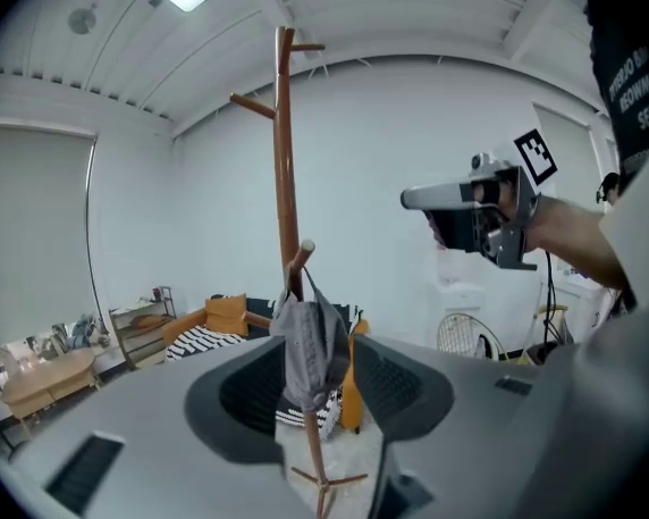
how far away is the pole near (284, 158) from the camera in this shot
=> roughly 0.26 meters
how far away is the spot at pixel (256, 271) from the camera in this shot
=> roughly 1.52 meters
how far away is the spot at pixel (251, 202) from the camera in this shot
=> roughly 1.46 meters
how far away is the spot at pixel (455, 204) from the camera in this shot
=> roughly 0.15 meters
